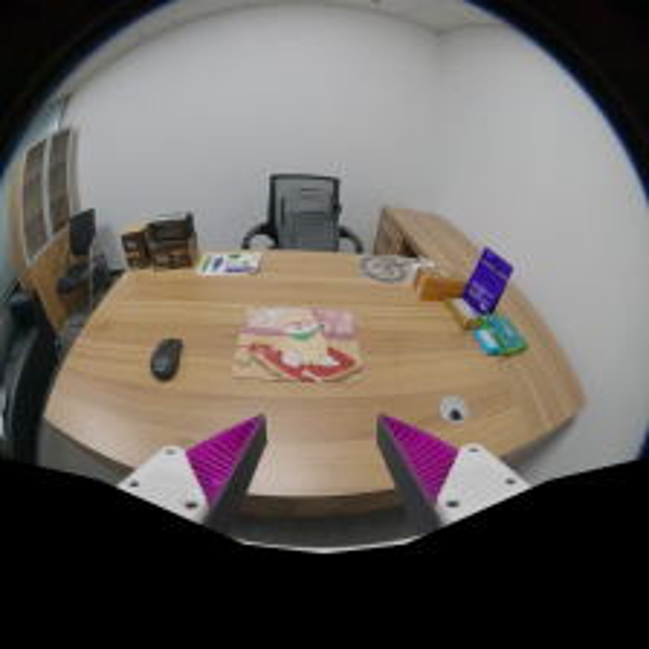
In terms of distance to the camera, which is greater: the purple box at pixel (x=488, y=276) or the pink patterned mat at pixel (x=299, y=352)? the purple box
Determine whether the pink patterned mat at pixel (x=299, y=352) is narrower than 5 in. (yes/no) no
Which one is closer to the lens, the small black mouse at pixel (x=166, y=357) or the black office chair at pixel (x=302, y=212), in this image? the small black mouse
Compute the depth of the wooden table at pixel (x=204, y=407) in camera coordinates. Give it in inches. approximately 15.5 in
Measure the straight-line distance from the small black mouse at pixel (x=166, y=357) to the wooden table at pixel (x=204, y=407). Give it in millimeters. approximately 129 mm
